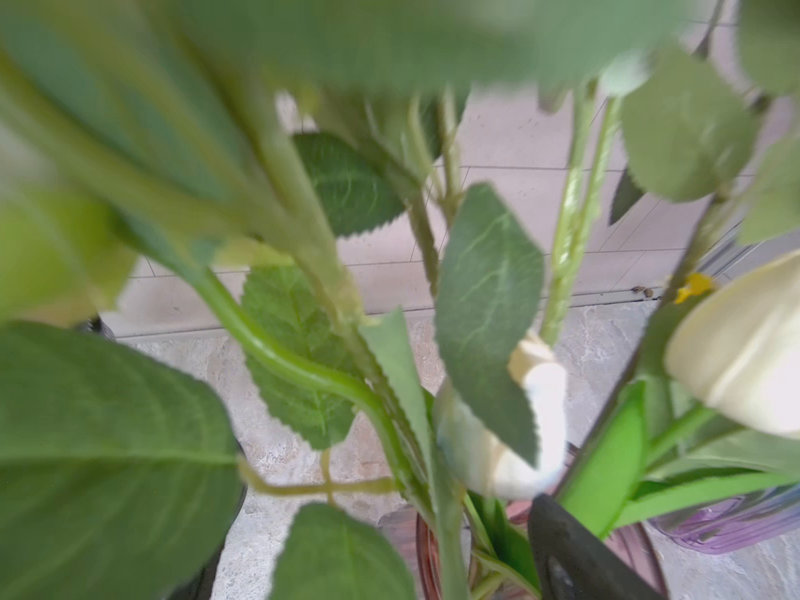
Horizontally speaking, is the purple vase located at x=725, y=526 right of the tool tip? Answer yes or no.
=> Yes.
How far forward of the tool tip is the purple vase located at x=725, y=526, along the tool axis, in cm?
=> 12.4 cm.
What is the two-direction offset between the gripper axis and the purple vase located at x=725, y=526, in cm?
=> 31.3 cm to the right / 20.8 cm down.
